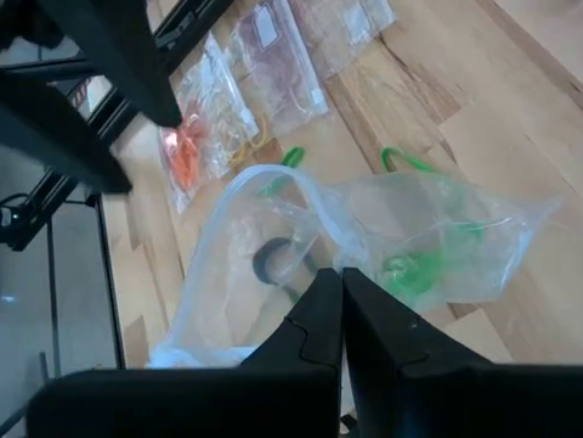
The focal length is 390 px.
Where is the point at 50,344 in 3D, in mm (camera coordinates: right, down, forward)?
(-1500, 784, 2495)

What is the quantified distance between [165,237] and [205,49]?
9.28 inches

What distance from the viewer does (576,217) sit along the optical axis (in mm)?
237

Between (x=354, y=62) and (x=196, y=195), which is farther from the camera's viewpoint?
(x=196, y=195)

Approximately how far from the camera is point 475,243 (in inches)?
10.58

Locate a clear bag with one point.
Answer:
[454, 243]

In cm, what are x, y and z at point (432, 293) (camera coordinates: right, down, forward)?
(10.3, 5.4, 28.1)

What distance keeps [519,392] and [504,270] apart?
253 millimetres

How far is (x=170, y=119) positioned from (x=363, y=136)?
21.5 cm

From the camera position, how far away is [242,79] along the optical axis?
1.459ft

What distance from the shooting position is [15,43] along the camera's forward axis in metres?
0.169

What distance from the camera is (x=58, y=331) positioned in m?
2.495

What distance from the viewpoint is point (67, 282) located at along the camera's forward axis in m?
2.546

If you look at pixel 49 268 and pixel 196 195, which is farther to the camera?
pixel 49 268

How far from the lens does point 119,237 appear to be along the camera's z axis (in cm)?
56.5

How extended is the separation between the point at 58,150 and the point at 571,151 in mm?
288

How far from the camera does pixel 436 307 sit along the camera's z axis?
0.279 metres

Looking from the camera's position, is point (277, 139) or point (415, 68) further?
point (277, 139)
